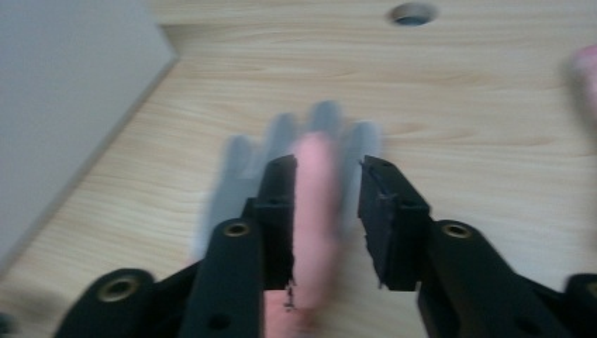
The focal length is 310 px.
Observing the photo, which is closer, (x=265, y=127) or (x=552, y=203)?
(x=552, y=203)

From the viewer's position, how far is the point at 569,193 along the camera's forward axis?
0.19m

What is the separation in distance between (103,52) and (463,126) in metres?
0.32

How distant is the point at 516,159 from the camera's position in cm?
21.0

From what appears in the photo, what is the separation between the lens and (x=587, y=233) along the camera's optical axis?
175 millimetres

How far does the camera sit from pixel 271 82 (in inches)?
12.31

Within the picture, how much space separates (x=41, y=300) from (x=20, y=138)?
0.12m

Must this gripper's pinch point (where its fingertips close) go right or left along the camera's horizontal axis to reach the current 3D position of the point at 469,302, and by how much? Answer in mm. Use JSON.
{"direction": "right", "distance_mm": 20}

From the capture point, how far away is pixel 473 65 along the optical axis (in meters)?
0.27

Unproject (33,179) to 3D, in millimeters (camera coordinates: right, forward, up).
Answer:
(-213, 244, -9)

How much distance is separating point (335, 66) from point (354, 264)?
0.654 ft

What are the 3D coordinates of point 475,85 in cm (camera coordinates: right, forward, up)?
(14.9, 25.6, 7.0)

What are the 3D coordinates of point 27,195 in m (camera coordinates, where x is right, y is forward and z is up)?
(-0.216, 0.242, -0.021)

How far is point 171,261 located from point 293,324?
0.10m

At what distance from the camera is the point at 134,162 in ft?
0.92

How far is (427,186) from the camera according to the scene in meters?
0.21

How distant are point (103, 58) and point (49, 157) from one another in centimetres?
10.1

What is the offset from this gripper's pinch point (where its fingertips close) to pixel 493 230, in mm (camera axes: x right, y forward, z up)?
(111, 74, -31)

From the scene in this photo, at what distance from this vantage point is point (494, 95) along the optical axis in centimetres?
24.6

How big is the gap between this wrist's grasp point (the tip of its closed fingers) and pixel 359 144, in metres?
0.10

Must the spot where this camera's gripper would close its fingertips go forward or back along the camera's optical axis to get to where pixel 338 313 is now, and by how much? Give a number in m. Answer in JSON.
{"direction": "forward", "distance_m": 0.064}

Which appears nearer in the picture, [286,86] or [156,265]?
[156,265]

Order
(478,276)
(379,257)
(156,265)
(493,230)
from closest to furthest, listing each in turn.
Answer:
(478,276) < (379,257) < (493,230) < (156,265)

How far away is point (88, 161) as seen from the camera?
28.5 centimetres

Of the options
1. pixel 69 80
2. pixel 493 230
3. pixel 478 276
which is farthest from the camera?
pixel 69 80

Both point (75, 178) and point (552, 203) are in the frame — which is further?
point (75, 178)
